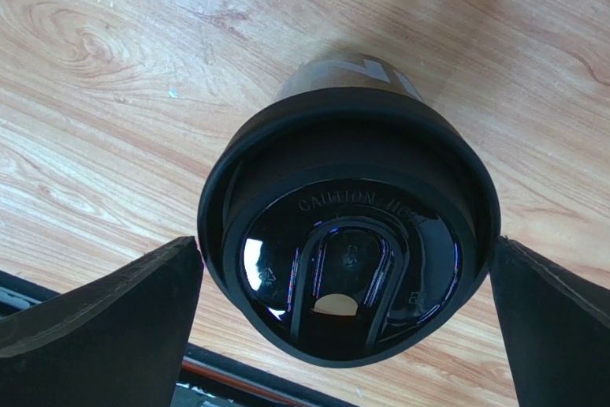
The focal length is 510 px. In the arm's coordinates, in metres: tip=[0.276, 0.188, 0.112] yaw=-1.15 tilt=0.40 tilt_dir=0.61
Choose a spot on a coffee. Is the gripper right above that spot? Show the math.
Coffee: at (352, 203)
Going straight down, the gripper lands at: (343, 247)
Offset right in the image ~ 0.004 m
Offset up in the image ~ 0.023 m
Image right, in the arm's axes = (cos(yaw), sin(yaw)) = (cos(-1.15), sin(-1.15)) = (0.408, -0.913)
Image up, in the arm's axes = (-sin(yaw), cos(yaw)) = (0.913, 0.408)
Move = offset right * image right + offset up * image up = 0.004 * (0.408, -0.913) + 0.023 * (0.913, 0.408) = (0.023, 0.006) m
New position = tip + move = (0.276, 0.188) + (0.023, 0.006) = (0.299, 0.194) m
Distance to move = sqrt(0.023**2 + 0.006**2) = 0.024 m
Lined up (within 0.02 m)? 0.024 >= 0.02, so no
